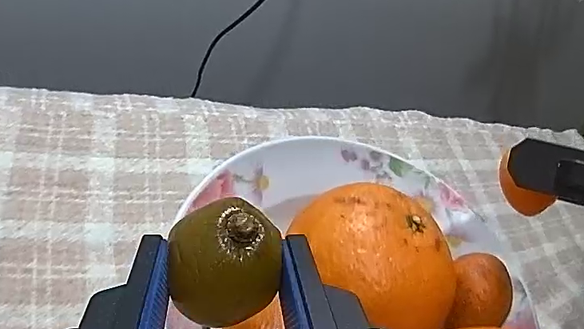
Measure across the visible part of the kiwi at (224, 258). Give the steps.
True size ≈ 3.3 cm
Opposite edges: (223, 328), (225, 198)
Size in the image = √((225 - 223)² + (328 - 198)²) = 130 px
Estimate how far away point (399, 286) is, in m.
0.15
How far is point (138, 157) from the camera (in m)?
0.24
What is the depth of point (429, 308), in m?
0.15
